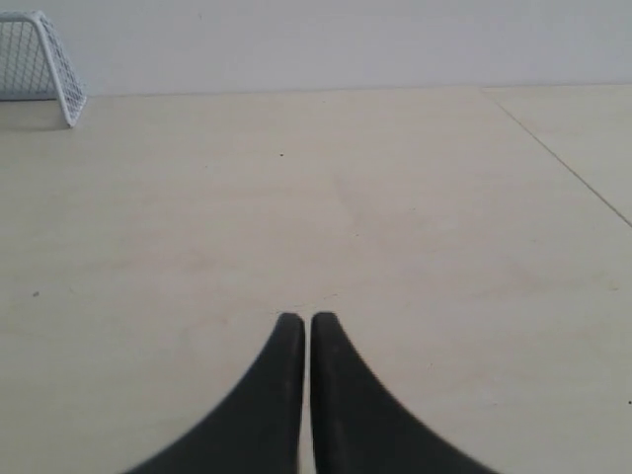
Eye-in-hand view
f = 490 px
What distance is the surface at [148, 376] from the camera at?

Depth: 0.305 metres.

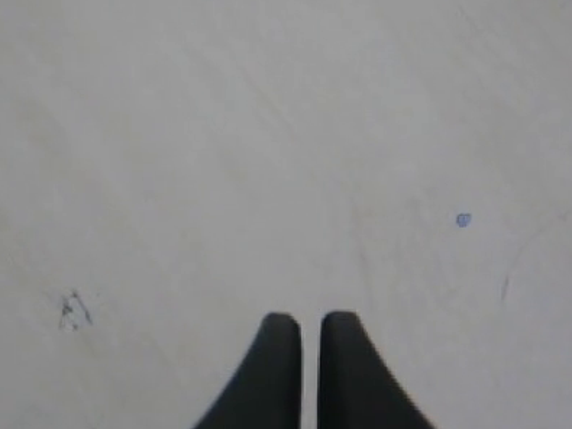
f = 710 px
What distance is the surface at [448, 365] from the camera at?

Depth: 0.225 metres.

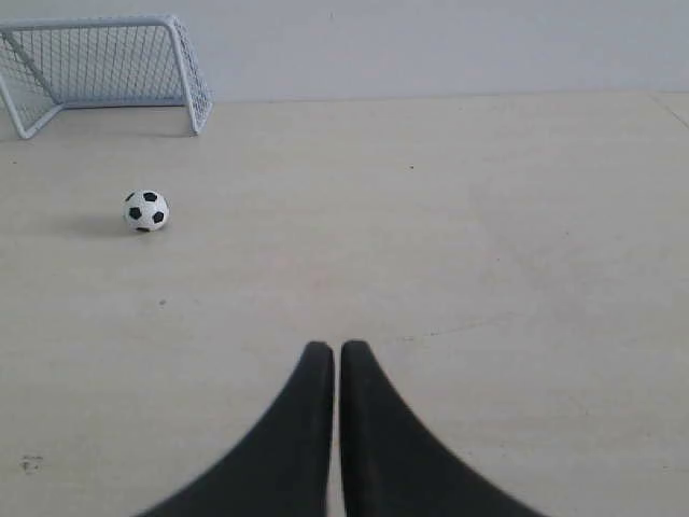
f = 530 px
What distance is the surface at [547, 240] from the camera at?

Depth: 0.423 metres.

